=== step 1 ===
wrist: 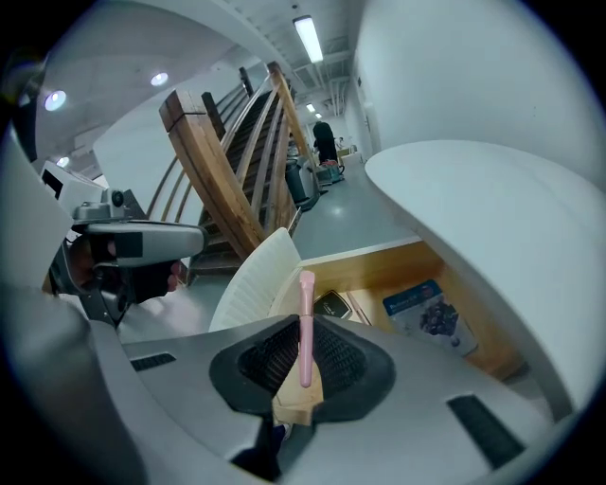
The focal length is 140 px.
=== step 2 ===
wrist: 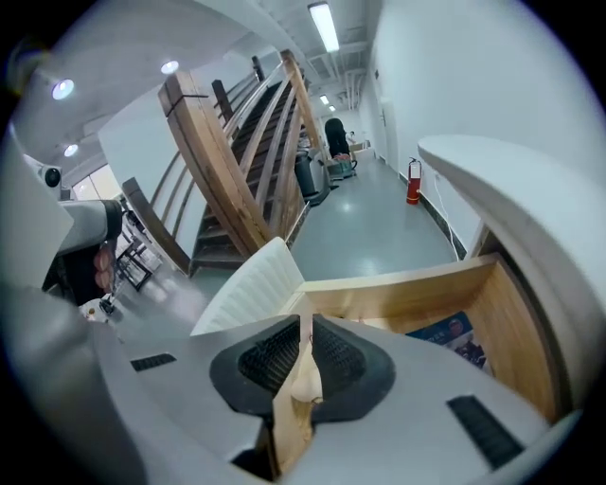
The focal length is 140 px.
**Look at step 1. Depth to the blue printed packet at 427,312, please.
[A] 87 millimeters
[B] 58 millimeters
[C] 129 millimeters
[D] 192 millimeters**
[D]

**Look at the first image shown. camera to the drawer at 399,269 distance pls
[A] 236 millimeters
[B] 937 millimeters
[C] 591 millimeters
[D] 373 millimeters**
[A]

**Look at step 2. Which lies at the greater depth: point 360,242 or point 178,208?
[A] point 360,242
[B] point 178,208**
[B]

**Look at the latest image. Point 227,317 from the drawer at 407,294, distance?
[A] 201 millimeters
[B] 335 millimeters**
[A]

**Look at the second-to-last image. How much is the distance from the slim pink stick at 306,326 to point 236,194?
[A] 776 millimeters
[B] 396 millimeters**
[A]

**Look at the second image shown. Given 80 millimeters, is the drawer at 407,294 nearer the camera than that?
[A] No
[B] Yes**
[A]

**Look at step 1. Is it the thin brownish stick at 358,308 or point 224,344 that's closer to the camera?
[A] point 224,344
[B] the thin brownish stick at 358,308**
[A]

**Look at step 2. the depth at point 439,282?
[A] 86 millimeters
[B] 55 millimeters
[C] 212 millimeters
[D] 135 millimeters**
[D]

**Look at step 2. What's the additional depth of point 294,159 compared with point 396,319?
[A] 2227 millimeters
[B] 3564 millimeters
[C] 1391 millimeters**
[C]

